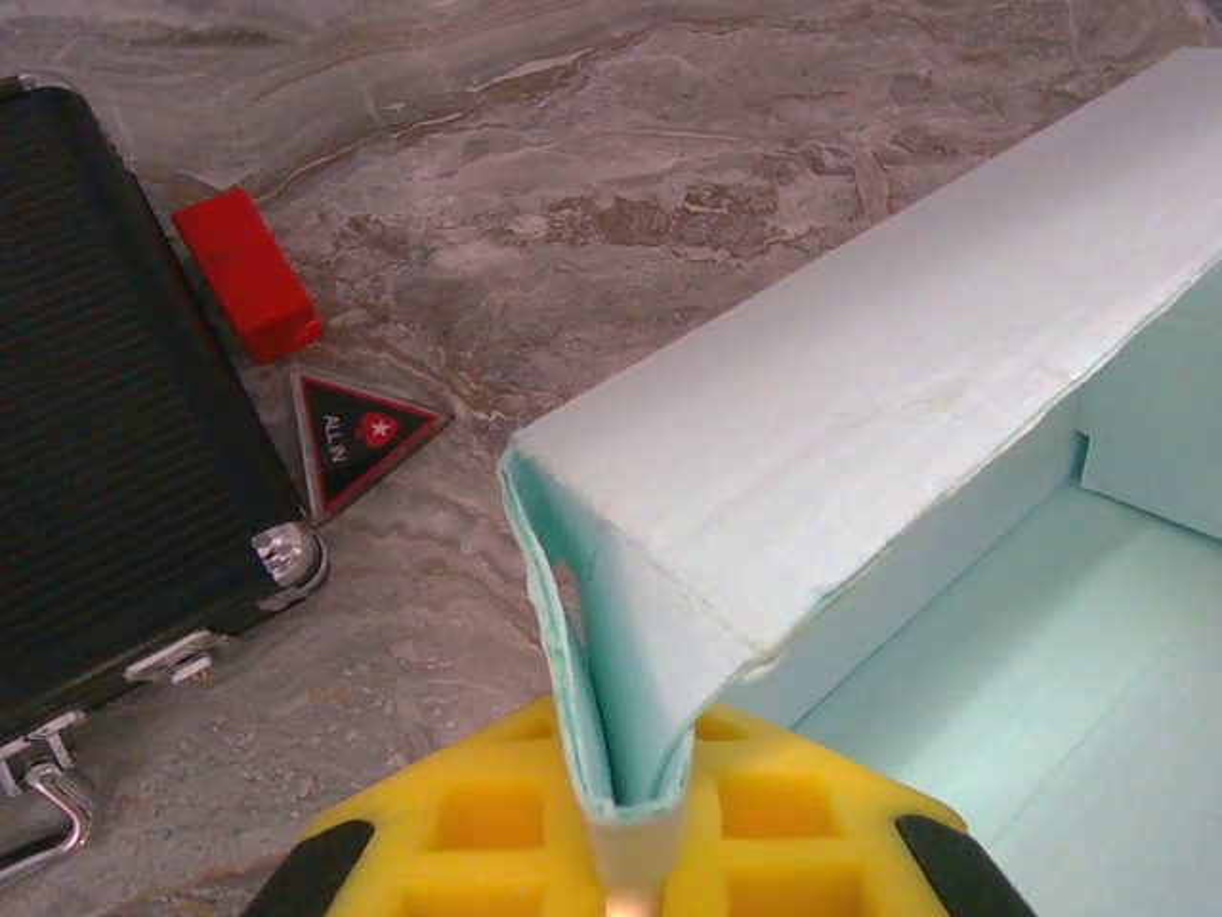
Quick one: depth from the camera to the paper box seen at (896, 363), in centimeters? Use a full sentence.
From where the picture was taken, the paper box seen at (896, 363) is about 8.6 cm away.

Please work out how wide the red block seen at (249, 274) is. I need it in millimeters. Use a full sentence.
To fit around the red block seen at (249, 274), the fingers should spread 30 mm.

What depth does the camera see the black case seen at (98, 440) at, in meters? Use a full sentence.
From where the picture was taken, the black case seen at (98, 440) is about 0.227 m away.

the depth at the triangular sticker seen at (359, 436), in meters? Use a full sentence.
The depth of the triangular sticker seen at (359, 436) is 0.301 m.

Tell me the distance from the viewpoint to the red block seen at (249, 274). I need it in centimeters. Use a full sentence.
The red block seen at (249, 274) has a depth from the camera of 28.9 cm.

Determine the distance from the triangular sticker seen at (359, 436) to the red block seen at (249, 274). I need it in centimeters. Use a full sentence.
The real-world distance between the triangular sticker seen at (359, 436) and the red block seen at (249, 274) is approximately 7.5 cm.

